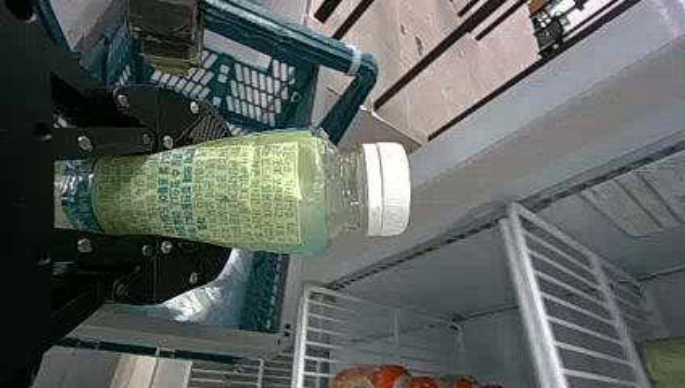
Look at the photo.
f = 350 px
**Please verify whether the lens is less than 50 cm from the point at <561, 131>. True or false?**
True

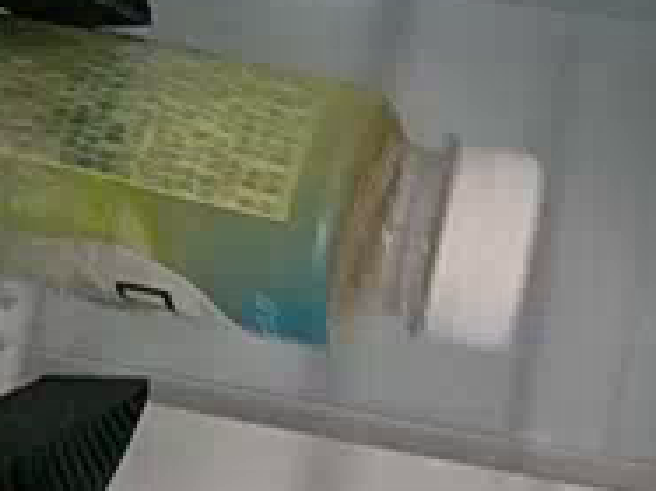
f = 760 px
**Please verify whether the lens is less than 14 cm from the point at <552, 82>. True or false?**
False

